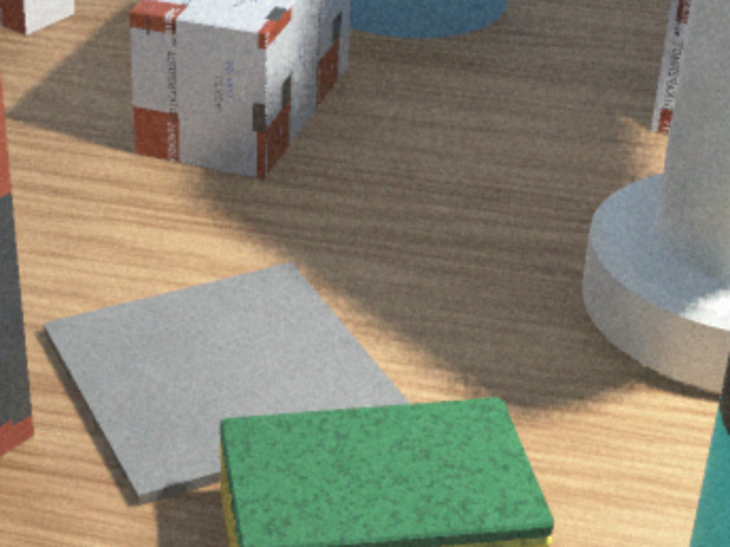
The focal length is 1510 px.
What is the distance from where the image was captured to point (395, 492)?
1.515 ft

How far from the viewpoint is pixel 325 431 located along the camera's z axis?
0.484 meters

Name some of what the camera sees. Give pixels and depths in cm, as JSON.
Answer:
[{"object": "sponge", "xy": [380, 509], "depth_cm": 45.5}, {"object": "tile", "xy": [209, 372], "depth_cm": 54.8}]

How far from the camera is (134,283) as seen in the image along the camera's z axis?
0.601 metres

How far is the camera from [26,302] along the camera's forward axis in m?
0.587

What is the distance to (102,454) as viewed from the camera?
0.515m

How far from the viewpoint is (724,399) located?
1.338 feet

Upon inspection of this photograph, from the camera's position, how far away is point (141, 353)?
0.556 meters
